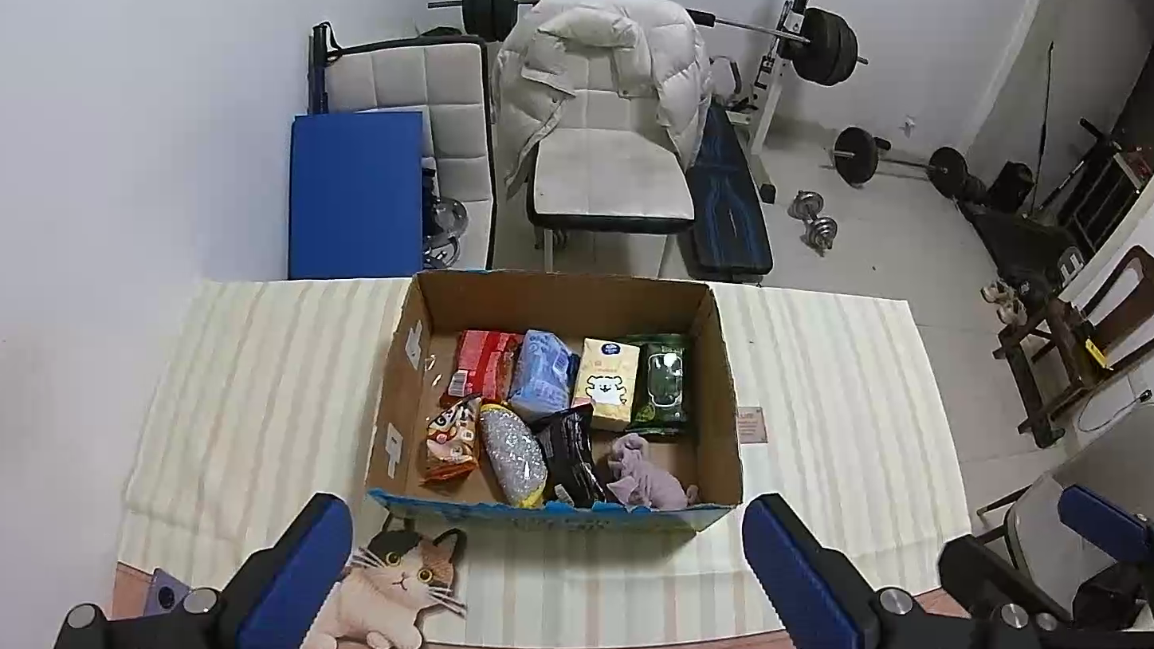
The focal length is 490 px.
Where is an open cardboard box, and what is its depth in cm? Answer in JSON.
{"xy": [721, 403], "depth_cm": 47.5}
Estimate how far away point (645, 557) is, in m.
0.482
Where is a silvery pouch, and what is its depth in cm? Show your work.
Location: (514, 455)
Edges: (489, 463), (539, 445)
Apparent size = √((539 − 489)² + (463 − 445)²) = 53 px
Physical size ≈ 5.5 cm
Depth = focal length × physical size / apparent size = 490 × 5.5 / 53 = 50.8 cm
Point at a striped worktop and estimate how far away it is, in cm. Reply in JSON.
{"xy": [263, 387], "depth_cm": 56.8}
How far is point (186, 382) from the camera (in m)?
0.566
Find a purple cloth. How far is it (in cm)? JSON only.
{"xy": [641, 471], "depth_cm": 47.4}
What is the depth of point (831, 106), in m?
2.004
